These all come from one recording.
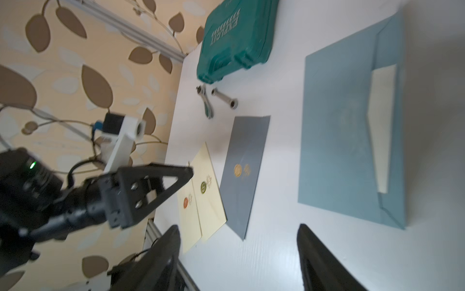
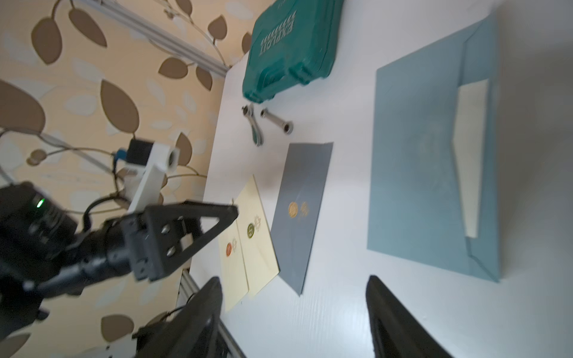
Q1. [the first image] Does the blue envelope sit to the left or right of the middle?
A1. Right.

